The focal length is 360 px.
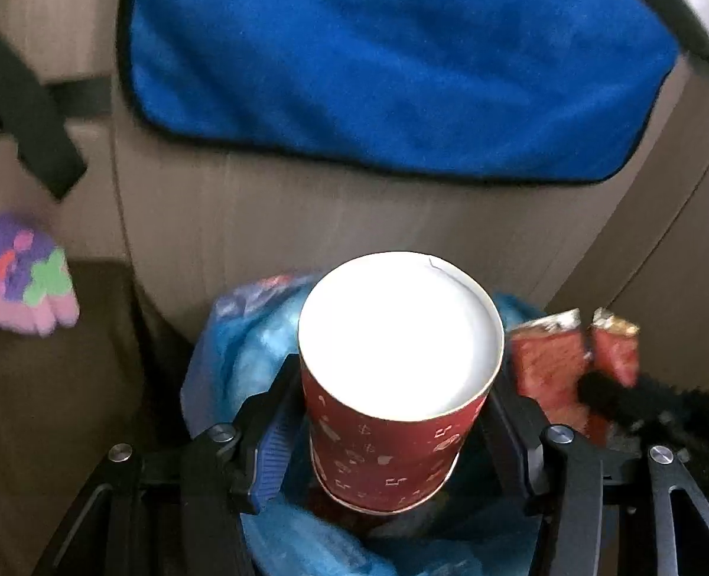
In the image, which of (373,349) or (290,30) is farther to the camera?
(290,30)

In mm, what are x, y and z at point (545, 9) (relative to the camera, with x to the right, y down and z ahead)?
(96, -145, 129)

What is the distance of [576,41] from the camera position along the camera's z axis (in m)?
0.144

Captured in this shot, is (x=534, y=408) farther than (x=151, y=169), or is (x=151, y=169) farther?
(x=151, y=169)

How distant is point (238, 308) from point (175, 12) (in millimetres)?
157

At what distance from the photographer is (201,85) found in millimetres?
132

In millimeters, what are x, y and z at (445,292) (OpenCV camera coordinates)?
(23, 1, 90)

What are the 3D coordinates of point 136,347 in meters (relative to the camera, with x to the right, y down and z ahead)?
(-0.134, 0.037, 0.192)

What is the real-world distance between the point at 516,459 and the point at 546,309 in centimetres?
36.2

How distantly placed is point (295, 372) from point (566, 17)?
21.9 cm

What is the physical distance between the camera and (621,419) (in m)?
0.118

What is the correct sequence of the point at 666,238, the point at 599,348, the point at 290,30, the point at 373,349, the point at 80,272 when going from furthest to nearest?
1. the point at 666,238
2. the point at 80,272
3. the point at 599,348
4. the point at 290,30
5. the point at 373,349

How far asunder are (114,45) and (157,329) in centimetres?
18.5

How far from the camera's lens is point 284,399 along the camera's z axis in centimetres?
9.6

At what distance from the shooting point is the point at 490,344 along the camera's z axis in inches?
3.22

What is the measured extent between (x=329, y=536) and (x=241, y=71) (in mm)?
193

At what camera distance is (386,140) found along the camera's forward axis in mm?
172

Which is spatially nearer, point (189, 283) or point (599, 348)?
point (599, 348)

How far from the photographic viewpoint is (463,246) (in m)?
0.266

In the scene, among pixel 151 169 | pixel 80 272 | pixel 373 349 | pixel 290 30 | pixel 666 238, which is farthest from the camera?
pixel 666 238

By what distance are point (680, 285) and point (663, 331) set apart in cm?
4.7

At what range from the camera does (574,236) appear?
0.973 feet

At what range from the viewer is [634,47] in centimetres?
14.8
